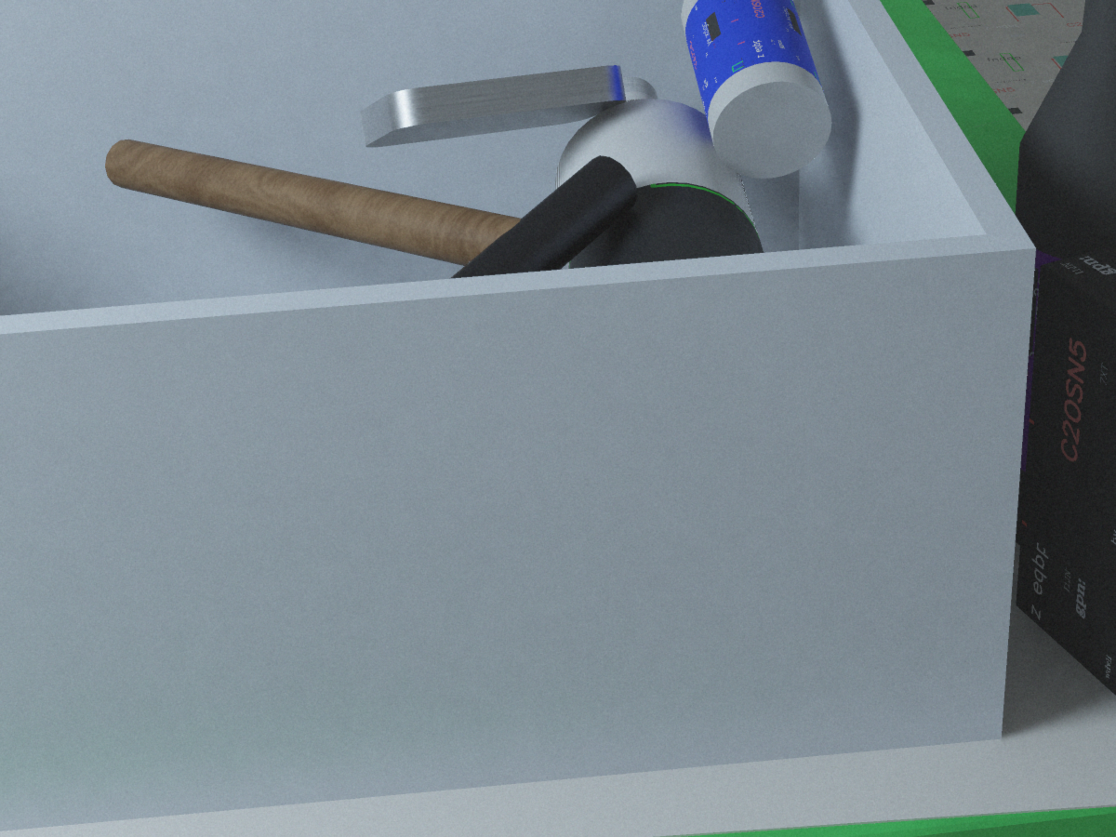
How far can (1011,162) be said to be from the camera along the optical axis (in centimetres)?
132.4

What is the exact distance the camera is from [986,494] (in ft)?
2.558

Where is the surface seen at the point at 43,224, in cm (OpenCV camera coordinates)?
(-27.5, -10.4, 111.2)

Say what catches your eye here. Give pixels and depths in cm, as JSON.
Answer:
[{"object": "tray", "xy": [491, 105], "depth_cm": 93.7}]

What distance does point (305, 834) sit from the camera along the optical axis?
0.814m

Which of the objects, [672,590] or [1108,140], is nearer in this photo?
[672,590]

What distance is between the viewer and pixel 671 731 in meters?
0.826

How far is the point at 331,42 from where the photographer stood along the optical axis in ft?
3.522

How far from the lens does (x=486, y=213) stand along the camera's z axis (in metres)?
0.887

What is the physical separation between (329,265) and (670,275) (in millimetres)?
445

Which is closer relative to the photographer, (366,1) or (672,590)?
(672,590)

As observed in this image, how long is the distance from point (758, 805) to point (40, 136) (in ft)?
1.752

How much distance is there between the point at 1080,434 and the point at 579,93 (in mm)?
278

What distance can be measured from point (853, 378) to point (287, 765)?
270 mm

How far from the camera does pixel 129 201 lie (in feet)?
3.640

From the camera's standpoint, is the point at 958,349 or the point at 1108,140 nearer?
the point at 958,349

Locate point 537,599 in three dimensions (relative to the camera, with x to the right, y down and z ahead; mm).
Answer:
(-8, 68, 788)

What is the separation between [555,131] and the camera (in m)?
1.108
